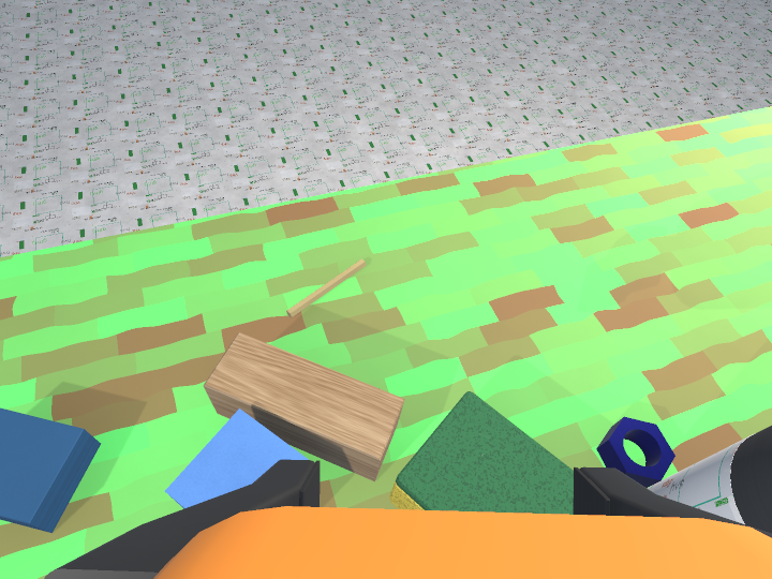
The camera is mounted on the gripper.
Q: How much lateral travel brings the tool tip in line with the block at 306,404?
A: 6.0 cm to the left
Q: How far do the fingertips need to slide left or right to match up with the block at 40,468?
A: 18.5 cm to the left
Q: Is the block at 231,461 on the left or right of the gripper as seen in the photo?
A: left
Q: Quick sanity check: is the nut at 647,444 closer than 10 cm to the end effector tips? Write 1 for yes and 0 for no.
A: 0
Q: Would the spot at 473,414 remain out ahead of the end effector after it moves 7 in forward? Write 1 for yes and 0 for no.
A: 0
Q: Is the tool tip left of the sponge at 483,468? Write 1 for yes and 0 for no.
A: 1
